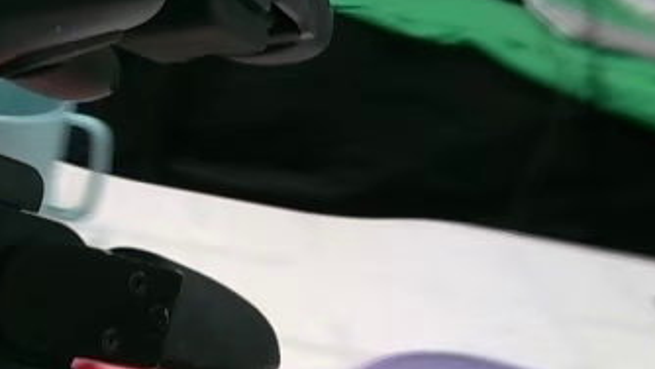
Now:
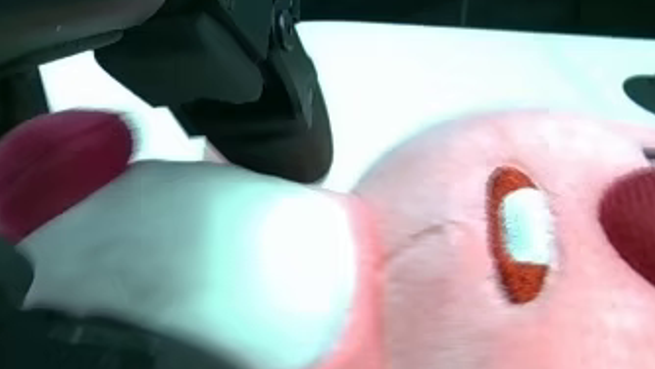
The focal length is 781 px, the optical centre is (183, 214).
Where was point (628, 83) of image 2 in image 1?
out of view
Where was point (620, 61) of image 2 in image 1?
[653, 281]
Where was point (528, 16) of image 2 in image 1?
[559, 232]
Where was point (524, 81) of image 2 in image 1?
[588, 287]
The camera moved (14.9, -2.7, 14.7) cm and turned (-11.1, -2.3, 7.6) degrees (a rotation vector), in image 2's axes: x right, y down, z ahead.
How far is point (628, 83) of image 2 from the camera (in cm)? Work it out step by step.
In image 1: out of view, so can't triangulate
Depth: about 48.8 cm
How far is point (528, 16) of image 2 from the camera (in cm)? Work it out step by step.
In image 1: (559, 232)
Lens distortion: small
Without the rotation = (559, 232) rotated by (11.1, 2.3, -7.6) degrees = (596, 24)
Shift in x = 596 - 528 = 68 px
Pixels from centre = 596 - 183 = 413 px
Depth = (focal length * move right - pixels from centre * move ahead) / shift = (781 * 14.9 - 413 * 14.7) / 68 = (11636.9 - 6071.1) / 68 = 5565.8 / 68 = 81.9 cm
